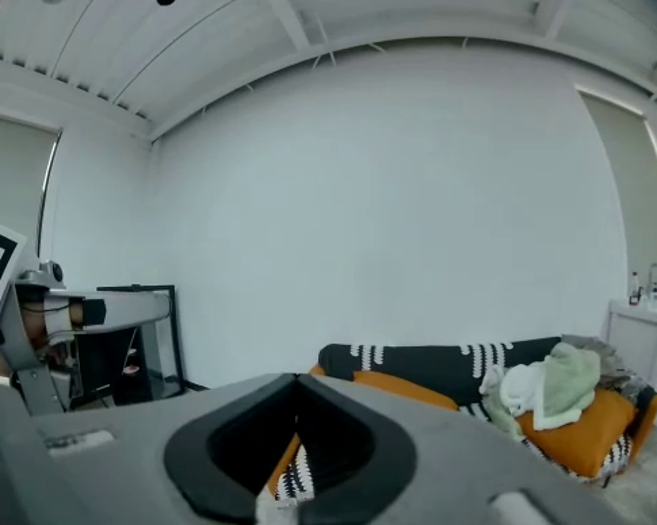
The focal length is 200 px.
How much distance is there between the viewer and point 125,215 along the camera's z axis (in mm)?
1389

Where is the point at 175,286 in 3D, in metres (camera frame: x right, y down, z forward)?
(-1.344, 0.203, 1.498)

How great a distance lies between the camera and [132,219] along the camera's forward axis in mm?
1463

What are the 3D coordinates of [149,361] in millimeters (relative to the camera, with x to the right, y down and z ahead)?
(-1405, 800, 1156)

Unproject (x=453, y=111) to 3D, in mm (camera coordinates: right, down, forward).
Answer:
(797, -929, 1042)

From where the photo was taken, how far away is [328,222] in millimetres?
1199

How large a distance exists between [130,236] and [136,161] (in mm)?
810

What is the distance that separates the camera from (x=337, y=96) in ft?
4.03

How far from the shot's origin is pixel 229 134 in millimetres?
1438

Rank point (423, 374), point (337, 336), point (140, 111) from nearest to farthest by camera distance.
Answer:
point (423, 374), point (337, 336), point (140, 111)

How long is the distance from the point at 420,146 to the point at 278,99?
1.12 m

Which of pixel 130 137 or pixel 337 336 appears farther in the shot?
pixel 130 137

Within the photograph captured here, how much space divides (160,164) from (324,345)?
2.44m

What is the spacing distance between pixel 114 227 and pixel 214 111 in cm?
146.3

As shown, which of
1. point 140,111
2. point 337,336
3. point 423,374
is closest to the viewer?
point 423,374

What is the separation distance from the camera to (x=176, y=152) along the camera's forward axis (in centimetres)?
161.5

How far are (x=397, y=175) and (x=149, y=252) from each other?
2321 millimetres

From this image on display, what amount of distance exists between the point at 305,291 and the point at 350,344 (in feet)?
1.32

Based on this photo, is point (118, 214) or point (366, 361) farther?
point (118, 214)

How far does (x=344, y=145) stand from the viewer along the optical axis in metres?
1.20

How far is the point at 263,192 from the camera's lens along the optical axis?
1.32 m

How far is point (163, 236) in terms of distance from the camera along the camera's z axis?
1.58 m

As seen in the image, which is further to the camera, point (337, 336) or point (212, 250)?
point (212, 250)
